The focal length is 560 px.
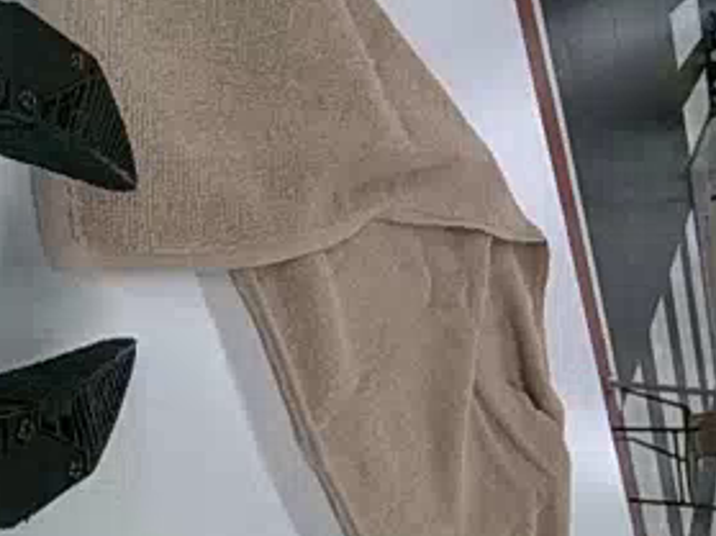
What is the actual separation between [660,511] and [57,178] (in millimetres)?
5234

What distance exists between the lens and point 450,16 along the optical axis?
42.1 centimetres

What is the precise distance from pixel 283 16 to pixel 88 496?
21.3cm

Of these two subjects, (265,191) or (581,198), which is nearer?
(265,191)

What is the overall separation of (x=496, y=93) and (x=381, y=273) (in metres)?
0.234

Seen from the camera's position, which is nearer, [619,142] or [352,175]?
[352,175]

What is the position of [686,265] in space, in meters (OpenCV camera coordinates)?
(3.185, -0.027, 5.527)

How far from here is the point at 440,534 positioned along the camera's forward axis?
35.4 cm

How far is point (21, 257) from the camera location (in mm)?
187

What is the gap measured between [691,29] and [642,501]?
18.473 ft

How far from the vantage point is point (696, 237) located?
603.1 centimetres

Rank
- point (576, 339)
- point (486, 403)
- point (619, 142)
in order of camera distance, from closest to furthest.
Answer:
point (486, 403) < point (576, 339) < point (619, 142)

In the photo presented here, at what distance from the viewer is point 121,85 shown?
0.672ft

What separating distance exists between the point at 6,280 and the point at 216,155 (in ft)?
0.304

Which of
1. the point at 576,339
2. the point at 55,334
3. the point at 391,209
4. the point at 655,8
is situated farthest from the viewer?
the point at 655,8

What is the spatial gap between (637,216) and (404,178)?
174.79 inches

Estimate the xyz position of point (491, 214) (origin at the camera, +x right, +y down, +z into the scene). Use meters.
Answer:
(0.095, -0.039, 0.402)

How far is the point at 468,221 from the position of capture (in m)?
0.380

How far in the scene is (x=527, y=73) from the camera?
1.713ft

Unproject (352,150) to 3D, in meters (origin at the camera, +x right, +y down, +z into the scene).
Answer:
(-0.003, -0.059, 0.277)

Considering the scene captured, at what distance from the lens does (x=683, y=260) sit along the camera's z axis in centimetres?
549.5

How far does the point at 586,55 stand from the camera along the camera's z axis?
11.349 ft

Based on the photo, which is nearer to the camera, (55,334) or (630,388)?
(55,334)
